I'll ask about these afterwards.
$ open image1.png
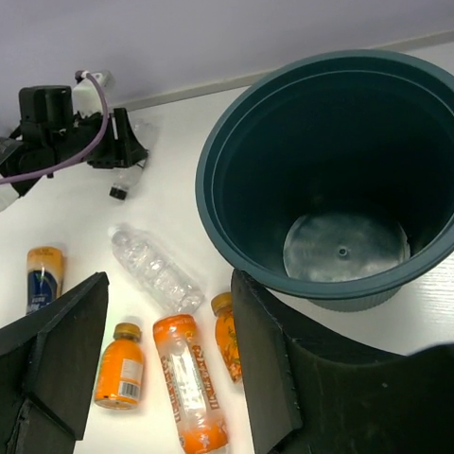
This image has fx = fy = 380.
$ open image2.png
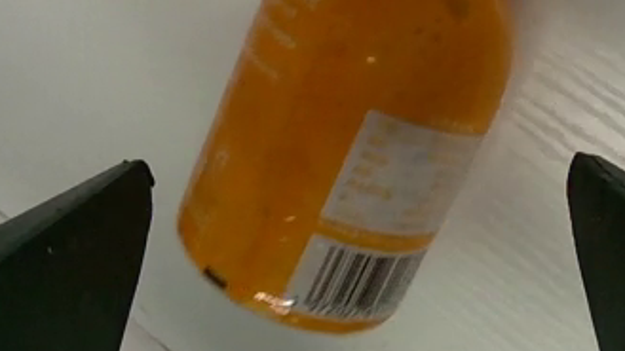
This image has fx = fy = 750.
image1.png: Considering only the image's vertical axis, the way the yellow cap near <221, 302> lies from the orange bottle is up.
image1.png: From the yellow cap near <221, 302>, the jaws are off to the left as seen in the photo.
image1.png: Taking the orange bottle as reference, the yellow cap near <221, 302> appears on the right side in the photo.
